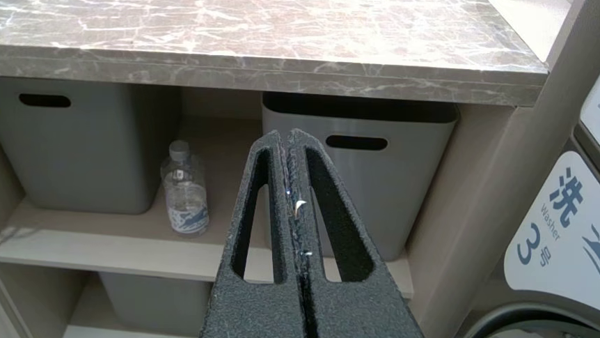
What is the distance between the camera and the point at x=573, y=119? 45.0 centimeters
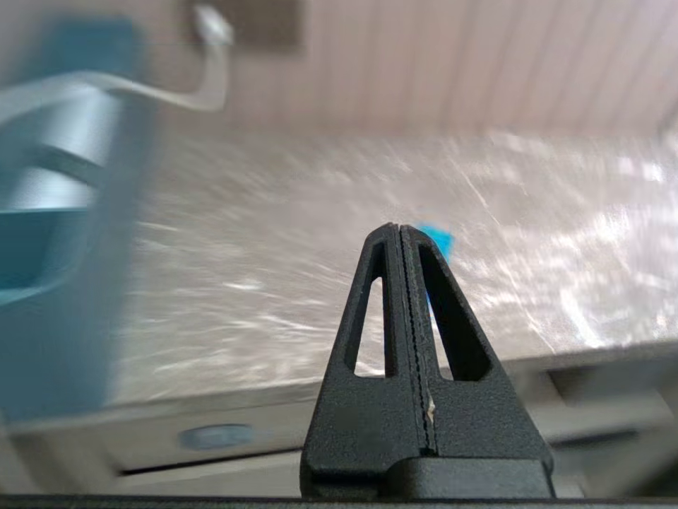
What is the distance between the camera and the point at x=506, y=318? 54.6 centimeters
